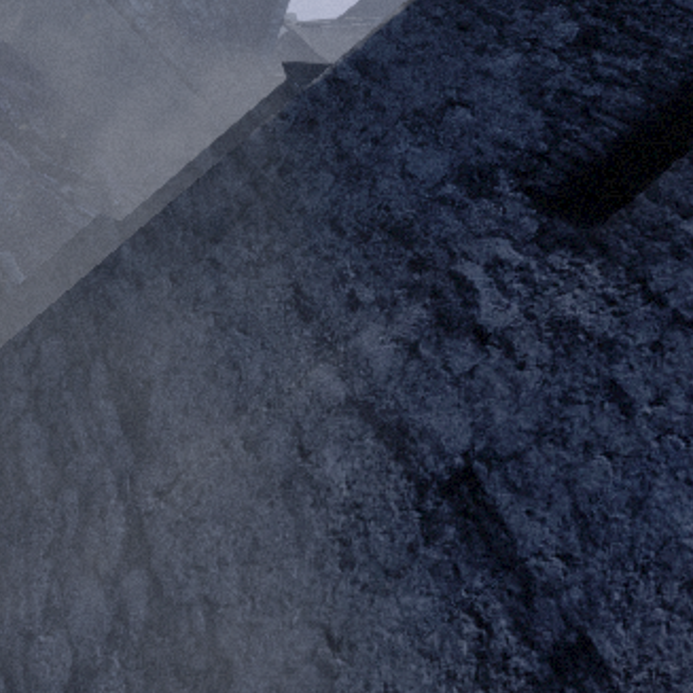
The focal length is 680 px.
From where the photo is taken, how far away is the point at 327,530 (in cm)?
222

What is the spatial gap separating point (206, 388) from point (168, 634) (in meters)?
0.84

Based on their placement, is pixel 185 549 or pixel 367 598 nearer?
pixel 367 598

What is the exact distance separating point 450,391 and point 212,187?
5.98ft

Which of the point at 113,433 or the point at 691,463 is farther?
the point at 113,433

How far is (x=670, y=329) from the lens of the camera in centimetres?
190

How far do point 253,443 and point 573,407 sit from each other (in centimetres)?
114

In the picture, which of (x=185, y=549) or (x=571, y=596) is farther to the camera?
(x=185, y=549)

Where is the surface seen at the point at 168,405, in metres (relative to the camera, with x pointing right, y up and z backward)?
(-0.70, -0.21, -2.84)

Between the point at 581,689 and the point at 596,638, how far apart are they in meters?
0.11

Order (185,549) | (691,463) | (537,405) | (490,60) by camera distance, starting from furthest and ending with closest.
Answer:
(490,60) > (185,549) > (537,405) > (691,463)

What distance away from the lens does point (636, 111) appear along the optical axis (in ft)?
7.41

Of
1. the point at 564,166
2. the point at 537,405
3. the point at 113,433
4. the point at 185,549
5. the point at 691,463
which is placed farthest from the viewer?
the point at 113,433

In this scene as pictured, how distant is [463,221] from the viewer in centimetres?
246

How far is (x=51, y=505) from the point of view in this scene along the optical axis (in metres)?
2.94

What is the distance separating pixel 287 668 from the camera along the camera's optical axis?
2.11m

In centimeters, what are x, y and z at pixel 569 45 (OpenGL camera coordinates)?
(91, 124, -256)

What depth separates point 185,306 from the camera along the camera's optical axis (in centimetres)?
307

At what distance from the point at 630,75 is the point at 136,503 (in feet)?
7.98

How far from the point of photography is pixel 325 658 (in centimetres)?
206

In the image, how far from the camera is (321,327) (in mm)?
2599

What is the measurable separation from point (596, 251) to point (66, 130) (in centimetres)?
1558

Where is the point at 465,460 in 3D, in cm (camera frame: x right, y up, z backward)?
(36, -32, -207)
